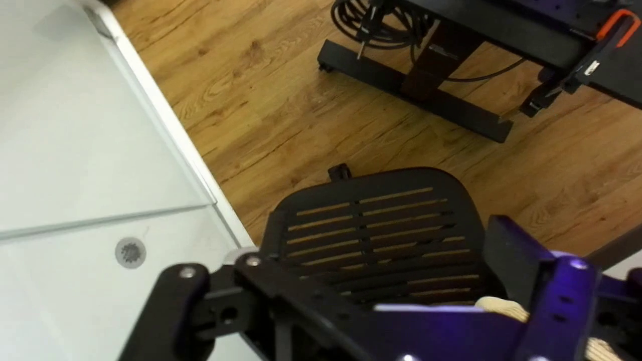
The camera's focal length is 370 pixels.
At which pixel can you see a slatted seat, and how far away, in millimetres? It may not be in the frame, in which case answer "missing".
Answer:
x=371, y=215, 738 millimeters
whats closer to the camera pixel x=166, y=306 or pixel x=331, y=102
Answer:
Pixel x=166, y=306
Measure the straight-line distance from pixel x=44, y=103 to pixel x=251, y=91. Report lengths in millimetres.
Answer:
Approx. 663 millimeters
